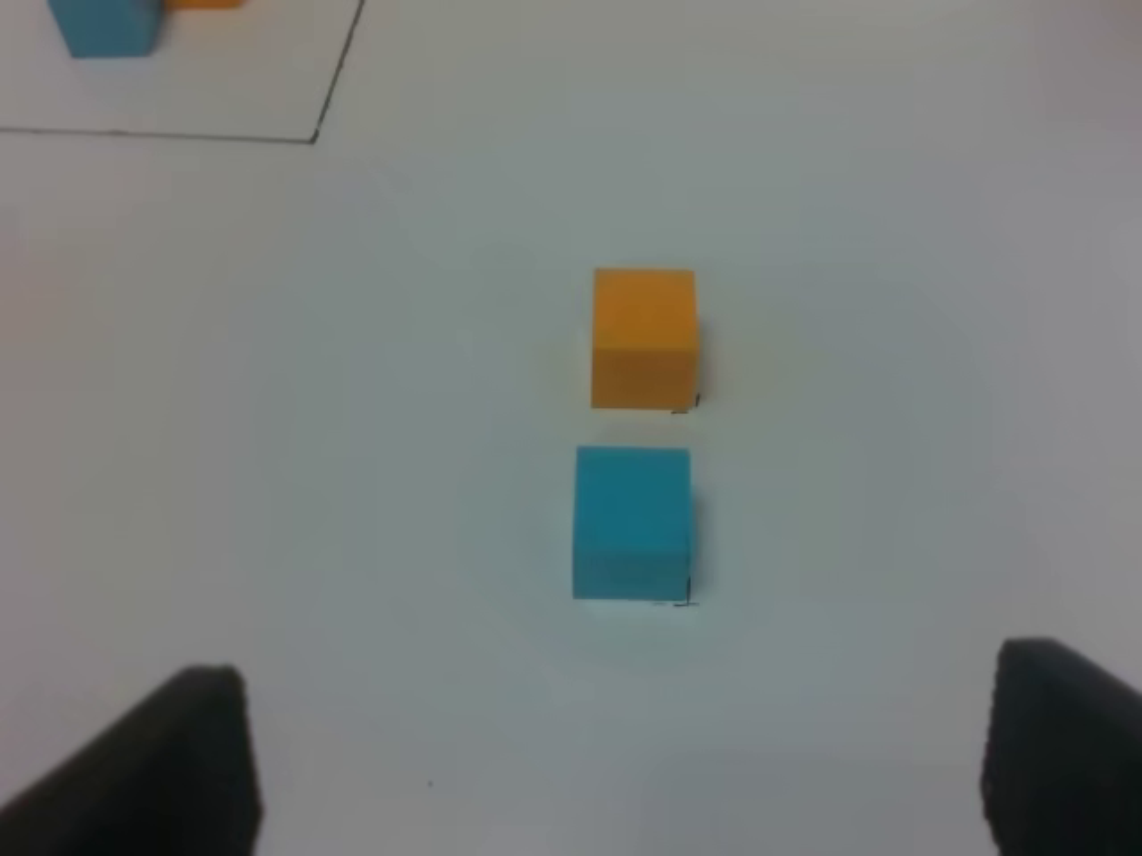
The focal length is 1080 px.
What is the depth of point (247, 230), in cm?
49.8
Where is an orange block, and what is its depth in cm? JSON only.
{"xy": [645, 352], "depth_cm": 40.9}
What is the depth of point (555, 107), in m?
0.54
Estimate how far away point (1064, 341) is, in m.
0.46
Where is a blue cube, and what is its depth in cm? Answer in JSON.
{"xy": [632, 491], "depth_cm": 37.3}
